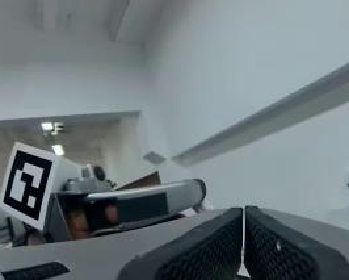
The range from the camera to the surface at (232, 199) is 1.53 meters.
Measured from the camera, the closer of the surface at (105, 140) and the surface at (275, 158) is the surface at (275, 158).
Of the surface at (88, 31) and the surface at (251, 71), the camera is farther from the surface at (88, 31).
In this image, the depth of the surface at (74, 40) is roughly 2.15 meters.
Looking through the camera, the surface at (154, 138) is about 2.12 meters away.
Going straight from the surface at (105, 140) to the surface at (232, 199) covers 4.37 meters.
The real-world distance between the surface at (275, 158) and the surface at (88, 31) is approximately 2.49 meters.
